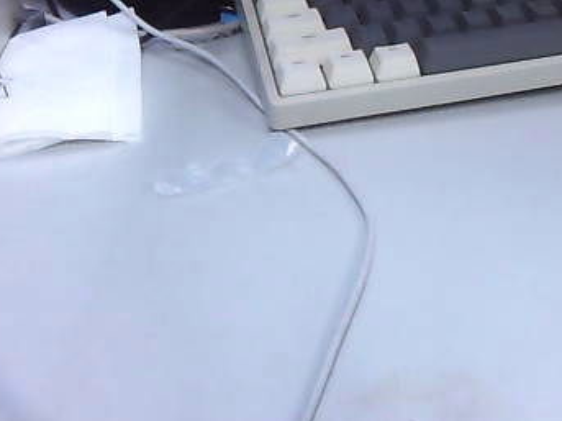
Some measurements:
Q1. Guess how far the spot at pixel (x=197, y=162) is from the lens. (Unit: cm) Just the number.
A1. 34

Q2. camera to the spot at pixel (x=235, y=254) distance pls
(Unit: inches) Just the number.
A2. 12

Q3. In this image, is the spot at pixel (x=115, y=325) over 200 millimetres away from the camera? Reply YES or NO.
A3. YES

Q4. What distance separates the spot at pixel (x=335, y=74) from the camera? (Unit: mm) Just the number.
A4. 338

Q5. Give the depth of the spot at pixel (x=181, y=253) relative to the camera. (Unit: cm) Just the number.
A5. 30

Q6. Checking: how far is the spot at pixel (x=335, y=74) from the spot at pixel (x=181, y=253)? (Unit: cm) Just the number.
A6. 11

